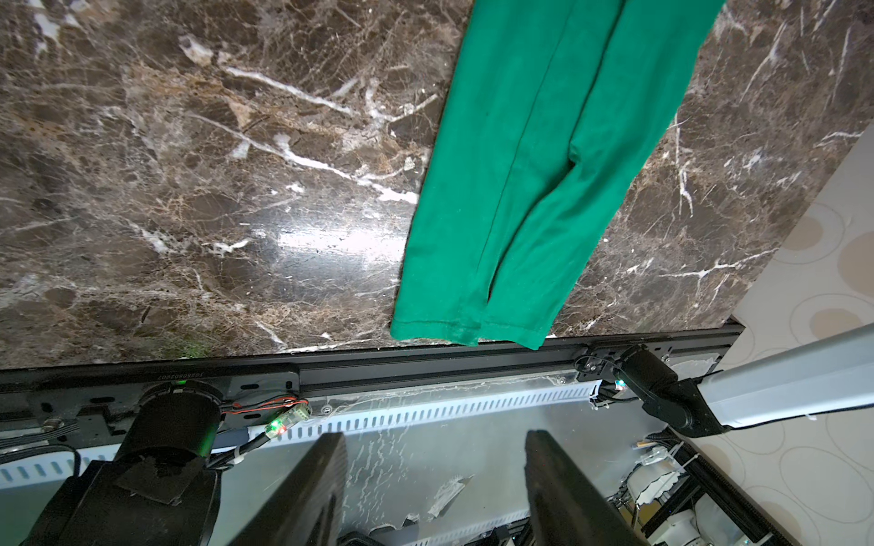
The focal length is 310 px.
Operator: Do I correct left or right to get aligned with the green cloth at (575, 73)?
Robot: right
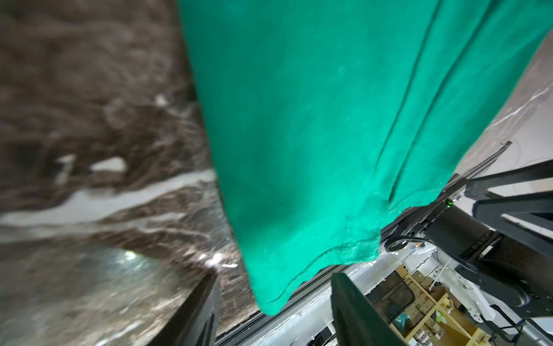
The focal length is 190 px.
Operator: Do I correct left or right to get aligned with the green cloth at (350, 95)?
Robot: right
